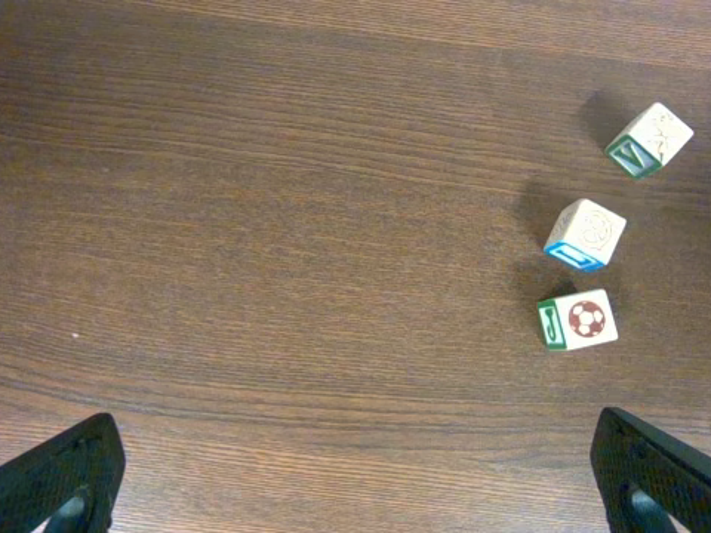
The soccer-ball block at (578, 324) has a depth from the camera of 272 millimeters.
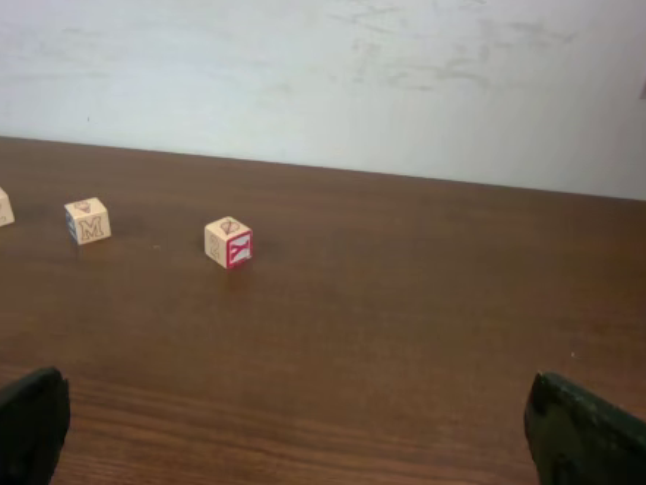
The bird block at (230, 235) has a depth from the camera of 408 millimeters.
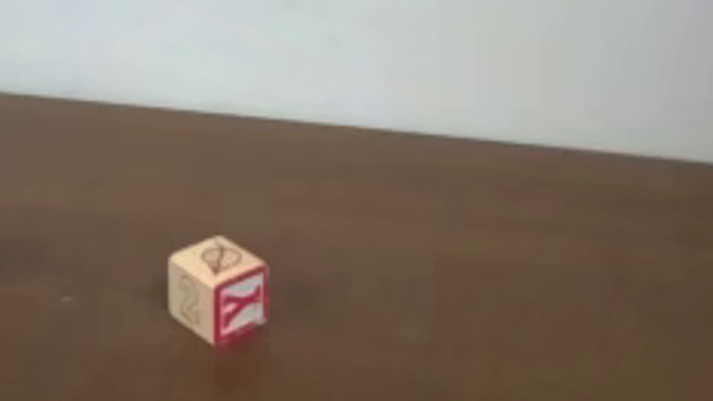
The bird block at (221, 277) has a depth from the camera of 408 millimeters.
